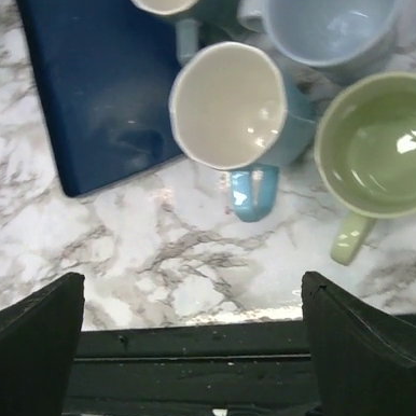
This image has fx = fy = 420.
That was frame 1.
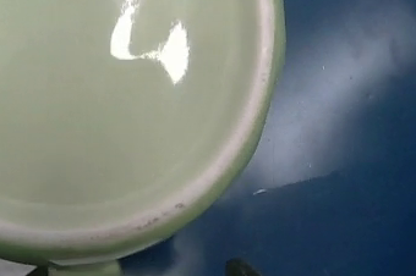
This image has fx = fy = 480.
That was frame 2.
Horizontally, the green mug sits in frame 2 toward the left.
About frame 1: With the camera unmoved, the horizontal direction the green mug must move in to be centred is left.
